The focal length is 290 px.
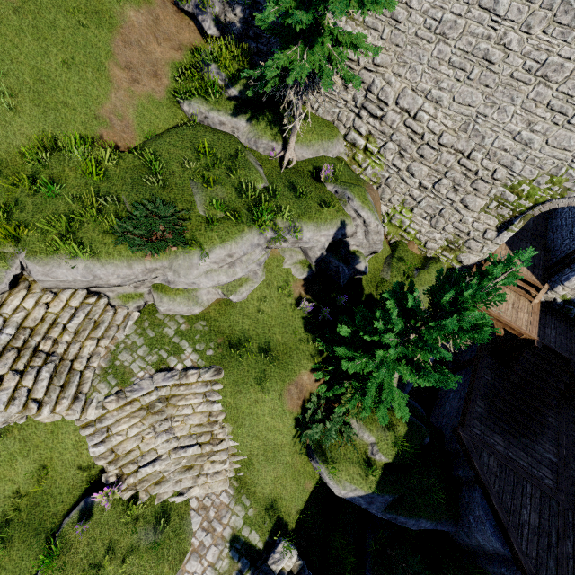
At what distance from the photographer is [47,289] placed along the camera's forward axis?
8.95 meters

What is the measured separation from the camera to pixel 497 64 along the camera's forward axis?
9477mm

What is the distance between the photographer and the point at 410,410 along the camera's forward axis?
1288 cm

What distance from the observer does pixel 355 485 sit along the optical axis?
10000 millimetres

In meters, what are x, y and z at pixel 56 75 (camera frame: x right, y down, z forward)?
(-7.97, -7.32, 9.90)

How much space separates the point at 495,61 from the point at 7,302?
1694 cm

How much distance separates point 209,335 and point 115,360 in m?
3.04

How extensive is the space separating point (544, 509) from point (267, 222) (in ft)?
45.4

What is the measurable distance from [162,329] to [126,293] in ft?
5.79

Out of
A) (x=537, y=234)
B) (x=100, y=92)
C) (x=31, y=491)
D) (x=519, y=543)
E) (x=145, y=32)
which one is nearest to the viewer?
(x=31, y=491)

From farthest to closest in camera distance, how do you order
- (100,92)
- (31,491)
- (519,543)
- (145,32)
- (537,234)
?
(537,234)
(145,32)
(100,92)
(519,543)
(31,491)

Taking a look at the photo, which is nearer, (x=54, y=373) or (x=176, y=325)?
(x=54, y=373)

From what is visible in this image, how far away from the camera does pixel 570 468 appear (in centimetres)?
1104

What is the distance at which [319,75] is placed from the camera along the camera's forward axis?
8391 mm

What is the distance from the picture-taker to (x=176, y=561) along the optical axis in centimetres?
841

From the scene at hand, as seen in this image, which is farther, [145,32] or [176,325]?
[145,32]

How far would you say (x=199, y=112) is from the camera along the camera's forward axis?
39.3 feet

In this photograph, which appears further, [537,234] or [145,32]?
[537,234]

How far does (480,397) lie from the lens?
39.5 feet

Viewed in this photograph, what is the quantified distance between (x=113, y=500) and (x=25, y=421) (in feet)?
11.1

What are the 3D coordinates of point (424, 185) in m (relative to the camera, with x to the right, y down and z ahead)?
(6.01, -4.48, 12.62)

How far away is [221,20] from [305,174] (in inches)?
306

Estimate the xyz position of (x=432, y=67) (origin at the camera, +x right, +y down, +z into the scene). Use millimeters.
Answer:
(5264, -7969, 10430)
